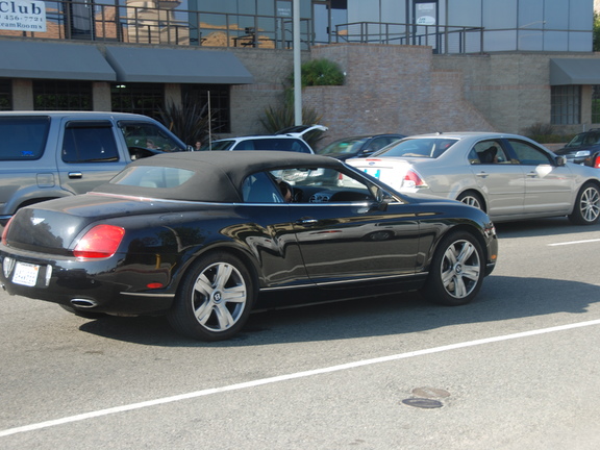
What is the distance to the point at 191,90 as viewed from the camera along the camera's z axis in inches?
1106

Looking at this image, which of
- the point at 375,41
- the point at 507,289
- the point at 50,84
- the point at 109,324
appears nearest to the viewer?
the point at 109,324

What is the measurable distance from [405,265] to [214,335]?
204cm

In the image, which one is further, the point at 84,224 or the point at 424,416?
the point at 84,224

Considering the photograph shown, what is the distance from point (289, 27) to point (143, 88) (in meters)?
7.12

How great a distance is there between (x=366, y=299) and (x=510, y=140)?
6.35 metres

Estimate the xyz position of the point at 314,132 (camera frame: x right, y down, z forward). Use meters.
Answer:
(0.43, -2.83, 24.41)

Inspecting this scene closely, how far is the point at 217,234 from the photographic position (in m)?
6.29

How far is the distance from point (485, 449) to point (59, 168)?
7.14 meters

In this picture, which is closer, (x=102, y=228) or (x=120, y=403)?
(x=120, y=403)

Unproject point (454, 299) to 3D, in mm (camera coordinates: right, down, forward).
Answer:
(1517, 731, 7821)

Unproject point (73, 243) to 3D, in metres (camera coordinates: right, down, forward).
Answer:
(-1.71, 0.14, 5.98)

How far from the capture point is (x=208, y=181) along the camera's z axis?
260 inches

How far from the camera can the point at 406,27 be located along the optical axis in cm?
3403

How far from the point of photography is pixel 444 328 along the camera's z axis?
22.9 feet

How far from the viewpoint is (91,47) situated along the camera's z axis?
25.1 metres

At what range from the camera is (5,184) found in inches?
371

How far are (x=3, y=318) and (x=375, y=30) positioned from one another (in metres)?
29.9

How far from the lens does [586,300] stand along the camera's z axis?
8117 mm

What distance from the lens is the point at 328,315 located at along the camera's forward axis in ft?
24.6

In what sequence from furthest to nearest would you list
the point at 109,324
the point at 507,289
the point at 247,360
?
the point at 507,289
the point at 109,324
the point at 247,360

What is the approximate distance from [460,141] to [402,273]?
5965 mm

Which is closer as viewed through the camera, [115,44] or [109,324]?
[109,324]
